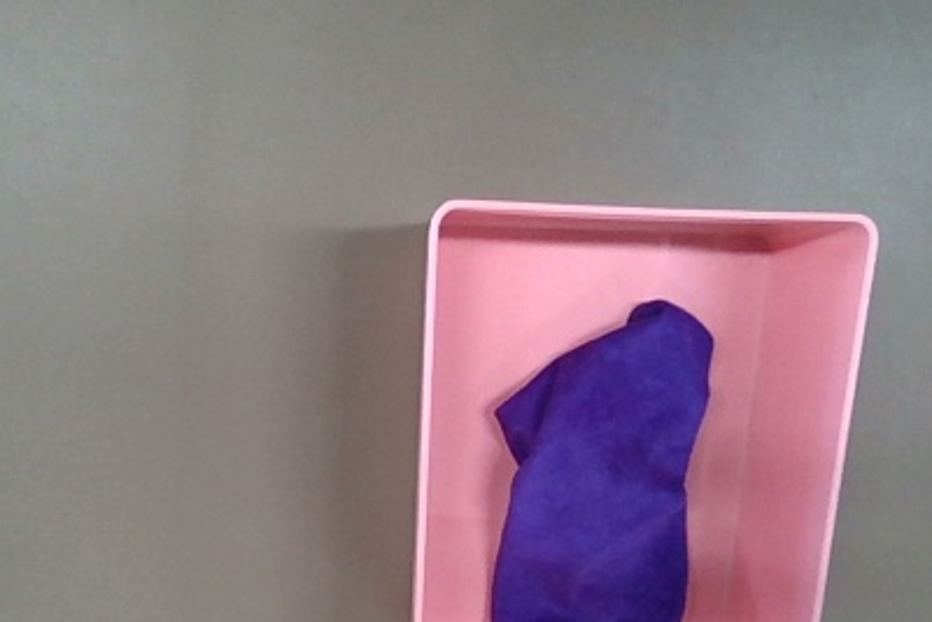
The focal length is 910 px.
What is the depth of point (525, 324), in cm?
57.5
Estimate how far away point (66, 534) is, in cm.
59.3
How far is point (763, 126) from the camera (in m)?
0.557
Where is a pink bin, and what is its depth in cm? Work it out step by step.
Position in the image: (527, 280)
Edge pixels: (419, 477), (838, 493)
Apparent span = sqrt((838 - 419)**2 + (493 - 477)**2) = 419 px
Real span ~ 25.0 cm
Depth = focal length * real span / apparent span = 910 * 25.0 / 419 = 54.3 cm
